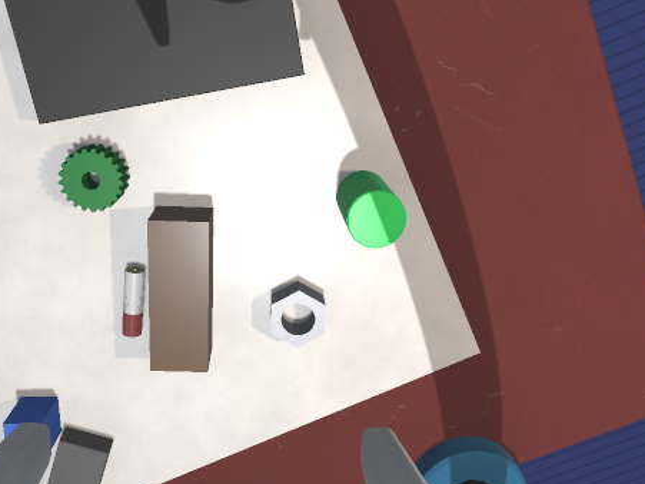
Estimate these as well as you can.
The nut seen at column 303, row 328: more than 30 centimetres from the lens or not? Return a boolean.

True

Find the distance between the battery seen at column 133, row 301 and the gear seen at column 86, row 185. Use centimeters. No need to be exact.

9

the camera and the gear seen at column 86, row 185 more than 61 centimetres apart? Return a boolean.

False

